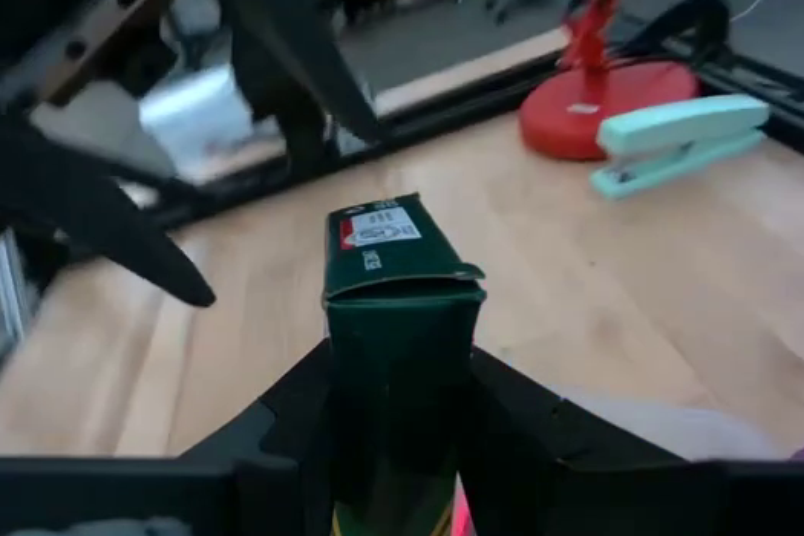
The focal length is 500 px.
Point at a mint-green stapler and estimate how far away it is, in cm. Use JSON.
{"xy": [662, 140], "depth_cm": 36.0}
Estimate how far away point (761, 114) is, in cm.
35.7
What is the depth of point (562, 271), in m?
0.35
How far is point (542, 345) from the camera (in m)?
0.31
